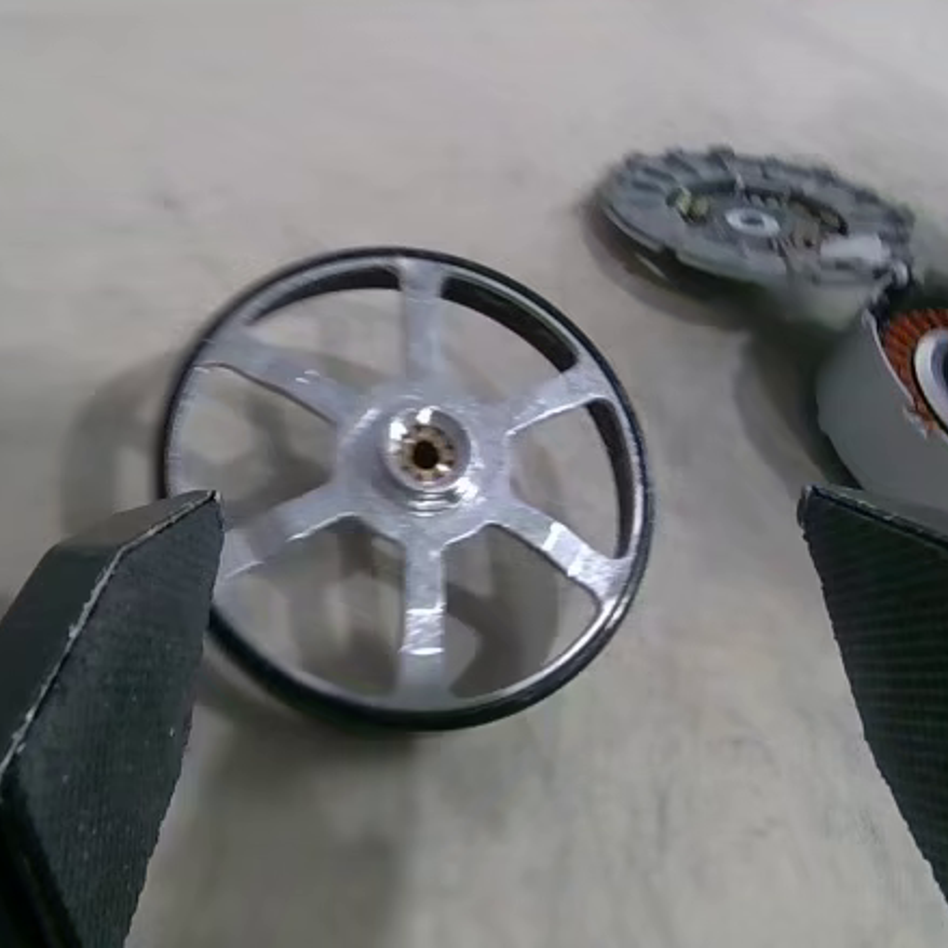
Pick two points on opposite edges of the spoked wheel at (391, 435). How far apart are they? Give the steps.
Physical span ≈ 8.9 cm
Endpoints: (330, 255), (489, 721)
Apparent span = √((489 - 330)² + (721 - 255)²) = 492 px
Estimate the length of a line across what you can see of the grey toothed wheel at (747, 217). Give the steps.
Physical span ≈ 9.0 cm
Endpoints: (601, 190), (905, 246)
Apparent span = √((905 - 601)² + (246 - 190)²) = 309 px
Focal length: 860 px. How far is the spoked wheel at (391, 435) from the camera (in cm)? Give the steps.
Distance from the camera = focal length · physical span / apparent span = 860 · 8.9 / 492 = 15.6 cm
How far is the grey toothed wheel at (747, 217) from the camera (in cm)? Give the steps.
Distance from the camera = focal length · physical span / apparent span = 860 · 9.0 / 309 = 25.0 cm
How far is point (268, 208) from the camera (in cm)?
22.6
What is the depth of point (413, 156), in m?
0.261
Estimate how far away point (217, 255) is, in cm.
20.9
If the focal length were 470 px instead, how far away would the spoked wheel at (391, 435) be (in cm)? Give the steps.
Distance from the camera = focal length · physical span / apparent span = 470 · 8.9 / 492 = 8.5 cm
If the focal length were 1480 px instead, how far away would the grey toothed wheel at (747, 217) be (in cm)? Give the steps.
Distance from the camera = focal length · physical span / apparent span = 1480 · 9.0 / 309 = 43.1 cm
